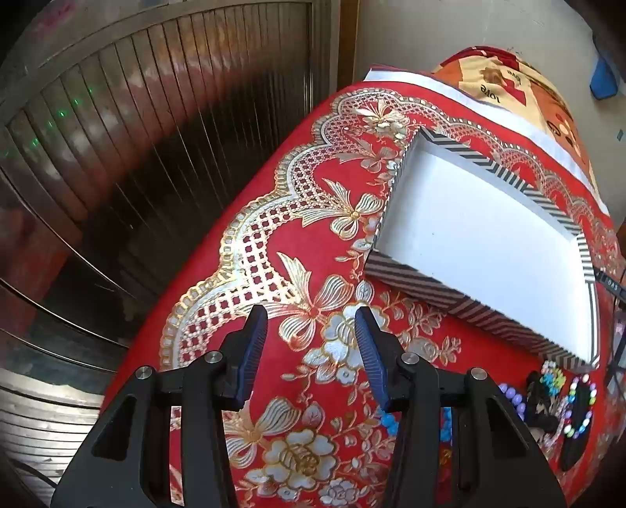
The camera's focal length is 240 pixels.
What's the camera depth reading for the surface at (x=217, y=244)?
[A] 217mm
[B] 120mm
A
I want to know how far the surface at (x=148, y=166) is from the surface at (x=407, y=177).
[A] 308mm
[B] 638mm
A
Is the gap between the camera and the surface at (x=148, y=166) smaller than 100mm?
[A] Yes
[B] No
B
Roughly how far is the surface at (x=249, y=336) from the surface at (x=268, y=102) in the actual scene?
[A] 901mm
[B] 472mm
B
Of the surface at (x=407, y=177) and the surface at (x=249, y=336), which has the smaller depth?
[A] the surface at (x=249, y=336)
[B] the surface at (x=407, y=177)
A
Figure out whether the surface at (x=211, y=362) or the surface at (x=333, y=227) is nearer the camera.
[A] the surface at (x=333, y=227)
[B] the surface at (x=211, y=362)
B
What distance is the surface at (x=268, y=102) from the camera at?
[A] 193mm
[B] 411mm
B
